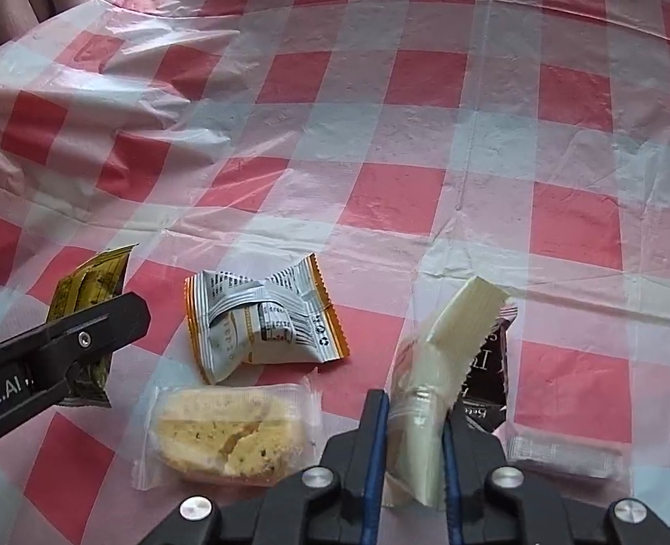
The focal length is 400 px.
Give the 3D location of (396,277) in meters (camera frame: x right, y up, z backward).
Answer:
(0.031, -0.002, -0.206)

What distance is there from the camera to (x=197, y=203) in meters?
0.279

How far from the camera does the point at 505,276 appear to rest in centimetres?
19.4

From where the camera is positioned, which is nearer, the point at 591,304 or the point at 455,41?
the point at 591,304

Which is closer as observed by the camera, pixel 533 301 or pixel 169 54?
pixel 533 301

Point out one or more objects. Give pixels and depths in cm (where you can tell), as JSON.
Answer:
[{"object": "silver-orange packet", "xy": [265, 326], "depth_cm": 16.8}, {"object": "dark brown packet", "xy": [485, 375], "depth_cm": 14.4}, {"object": "small clear-wrapped bar", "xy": [563, 457]}, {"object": "clear-wrapped yellow cake", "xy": [226, 437]}, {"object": "cream-white snack packet", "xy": [442, 362], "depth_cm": 10.2}]

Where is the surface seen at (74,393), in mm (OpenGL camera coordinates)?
(-103, -43, -127)

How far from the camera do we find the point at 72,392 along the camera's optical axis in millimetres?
127

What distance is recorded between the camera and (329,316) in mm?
186

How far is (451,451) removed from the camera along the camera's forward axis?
8.5cm

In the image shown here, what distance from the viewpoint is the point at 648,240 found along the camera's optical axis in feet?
0.608

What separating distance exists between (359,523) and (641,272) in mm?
203

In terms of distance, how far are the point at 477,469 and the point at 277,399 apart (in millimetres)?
91

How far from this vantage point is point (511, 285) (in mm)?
190

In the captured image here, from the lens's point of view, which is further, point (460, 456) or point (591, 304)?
point (591, 304)

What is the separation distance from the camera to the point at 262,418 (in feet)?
0.481

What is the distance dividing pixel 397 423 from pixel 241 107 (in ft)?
0.996

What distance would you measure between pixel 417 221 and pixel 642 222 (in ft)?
0.464
